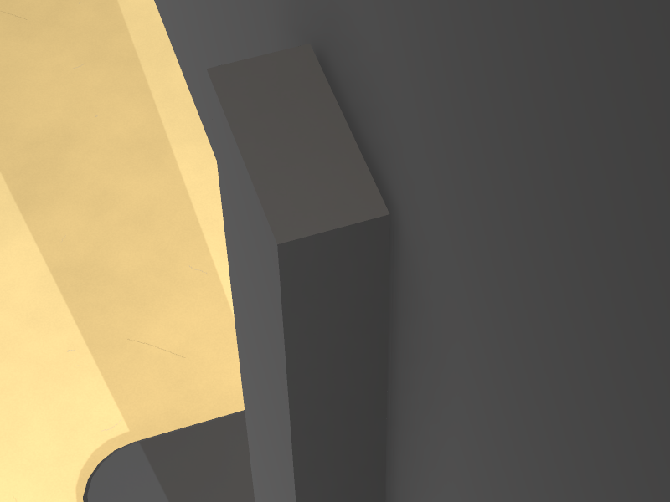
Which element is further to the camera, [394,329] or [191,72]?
[191,72]

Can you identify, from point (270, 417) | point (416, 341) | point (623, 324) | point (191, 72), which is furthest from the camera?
point (191, 72)

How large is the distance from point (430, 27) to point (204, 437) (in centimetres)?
36.7

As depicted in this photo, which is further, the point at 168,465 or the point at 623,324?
the point at 168,465

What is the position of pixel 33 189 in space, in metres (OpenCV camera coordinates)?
(-0.135, -0.028, 0.716)

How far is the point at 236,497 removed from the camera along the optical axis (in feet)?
1.984

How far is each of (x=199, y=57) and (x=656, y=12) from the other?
1.283ft

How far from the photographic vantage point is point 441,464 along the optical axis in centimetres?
36.1

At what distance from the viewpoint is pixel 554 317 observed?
10.00 inches

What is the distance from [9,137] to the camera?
2.416 ft

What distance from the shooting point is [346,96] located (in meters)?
0.356

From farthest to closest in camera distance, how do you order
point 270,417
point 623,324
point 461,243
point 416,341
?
point 270,417, point 416,341, point 461,243, point 623,324

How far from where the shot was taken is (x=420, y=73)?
11.49 inches

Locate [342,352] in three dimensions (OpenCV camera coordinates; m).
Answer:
(0.002, 0.024, 0.372)

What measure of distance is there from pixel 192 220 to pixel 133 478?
137mm

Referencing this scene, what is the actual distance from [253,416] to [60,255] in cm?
25.4

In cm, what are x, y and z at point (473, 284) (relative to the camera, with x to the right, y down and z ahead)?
(2.6, 0.6, 29.5)

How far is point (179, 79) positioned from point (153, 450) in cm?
21.2

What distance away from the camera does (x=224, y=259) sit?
0.689 m

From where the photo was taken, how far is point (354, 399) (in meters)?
0.390

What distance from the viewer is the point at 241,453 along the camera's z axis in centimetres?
61.7

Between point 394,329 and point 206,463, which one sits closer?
point 394,329
